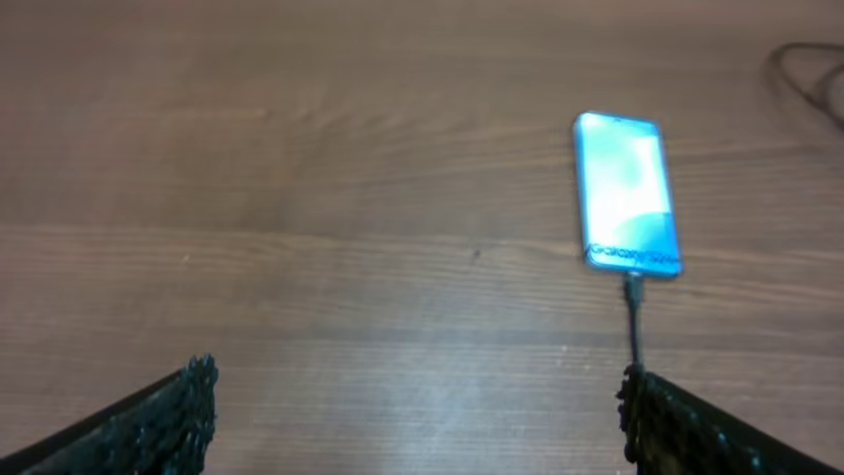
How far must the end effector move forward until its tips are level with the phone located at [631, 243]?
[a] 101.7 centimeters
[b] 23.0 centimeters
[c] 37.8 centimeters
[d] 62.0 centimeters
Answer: b
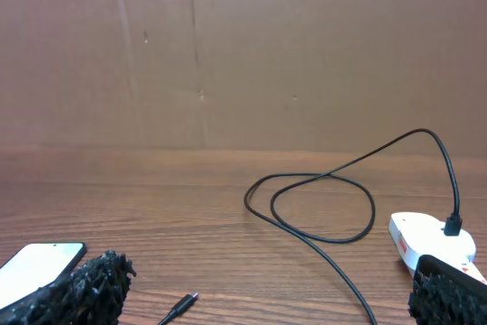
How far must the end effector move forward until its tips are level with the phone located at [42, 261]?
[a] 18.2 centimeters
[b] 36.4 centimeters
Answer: a
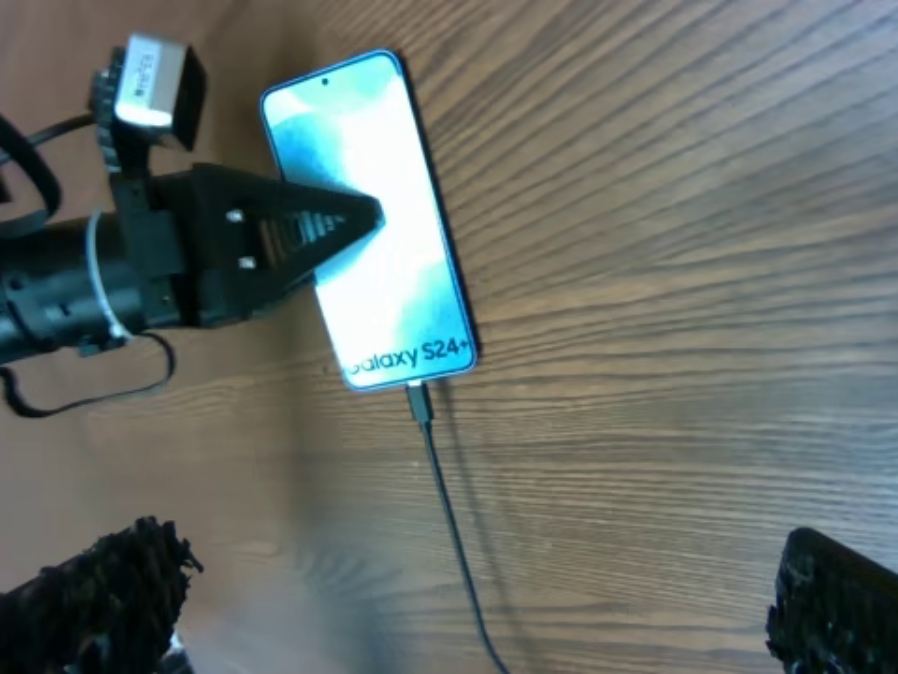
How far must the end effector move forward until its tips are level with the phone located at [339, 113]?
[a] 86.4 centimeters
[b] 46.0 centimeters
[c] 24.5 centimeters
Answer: c
